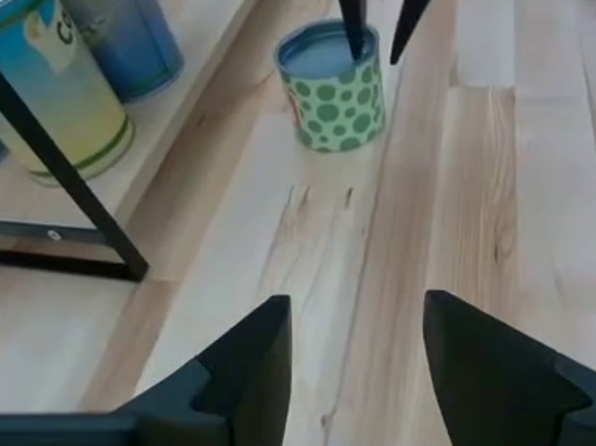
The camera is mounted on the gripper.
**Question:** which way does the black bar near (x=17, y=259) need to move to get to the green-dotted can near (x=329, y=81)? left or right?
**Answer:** Right

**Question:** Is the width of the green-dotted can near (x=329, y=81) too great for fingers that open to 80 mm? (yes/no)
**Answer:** No

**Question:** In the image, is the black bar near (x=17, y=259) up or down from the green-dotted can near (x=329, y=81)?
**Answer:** Down

